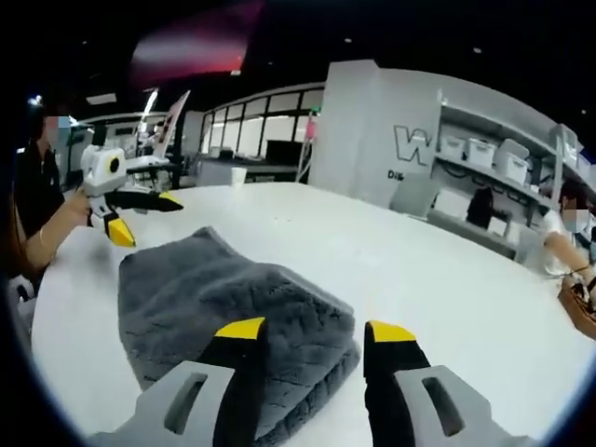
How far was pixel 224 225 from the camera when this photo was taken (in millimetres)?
420

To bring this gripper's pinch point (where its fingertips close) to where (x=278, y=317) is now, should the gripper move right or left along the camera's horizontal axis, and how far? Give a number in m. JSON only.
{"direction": "left", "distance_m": 0.034}

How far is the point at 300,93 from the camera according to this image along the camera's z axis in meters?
3.402

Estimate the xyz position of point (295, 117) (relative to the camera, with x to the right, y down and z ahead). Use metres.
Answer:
(-0.273, -2.390, 3.591)

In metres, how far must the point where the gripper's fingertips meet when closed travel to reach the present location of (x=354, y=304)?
0.131

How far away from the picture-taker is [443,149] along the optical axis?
160.1cm

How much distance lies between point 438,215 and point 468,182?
921mm

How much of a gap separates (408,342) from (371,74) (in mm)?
3189

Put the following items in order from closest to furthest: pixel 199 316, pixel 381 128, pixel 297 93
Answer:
pixel 199 316
pixel 381 128
pixel 297 93

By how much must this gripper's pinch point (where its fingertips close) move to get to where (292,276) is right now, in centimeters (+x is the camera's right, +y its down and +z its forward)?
(-2.4, -2.0, 3.3)

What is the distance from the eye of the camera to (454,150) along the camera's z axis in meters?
1.521

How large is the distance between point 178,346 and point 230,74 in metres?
0.713

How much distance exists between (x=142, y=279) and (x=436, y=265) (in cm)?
54.1

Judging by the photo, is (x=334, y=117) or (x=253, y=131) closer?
(x=334, y=117)

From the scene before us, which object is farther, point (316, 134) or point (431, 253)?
point (316, 134)

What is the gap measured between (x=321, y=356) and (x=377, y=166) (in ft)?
9.190

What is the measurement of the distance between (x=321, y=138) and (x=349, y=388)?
3035 mm

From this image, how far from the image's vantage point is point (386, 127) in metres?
2.329

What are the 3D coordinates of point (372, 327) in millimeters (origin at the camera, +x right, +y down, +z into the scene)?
(33, 49, 90)

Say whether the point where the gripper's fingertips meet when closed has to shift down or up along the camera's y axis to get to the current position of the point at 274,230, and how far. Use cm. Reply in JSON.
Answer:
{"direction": "up", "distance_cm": 6.1}

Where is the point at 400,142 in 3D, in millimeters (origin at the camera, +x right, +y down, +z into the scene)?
(1249, -1224, 2273)

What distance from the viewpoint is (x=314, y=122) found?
2707 millimetres

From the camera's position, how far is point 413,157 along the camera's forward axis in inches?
87.92

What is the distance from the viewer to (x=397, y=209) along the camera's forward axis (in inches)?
68.60

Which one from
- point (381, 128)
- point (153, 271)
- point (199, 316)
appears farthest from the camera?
point (381, 128)

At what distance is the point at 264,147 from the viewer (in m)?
4.214

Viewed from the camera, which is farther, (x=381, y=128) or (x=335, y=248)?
(x=381, y=128)
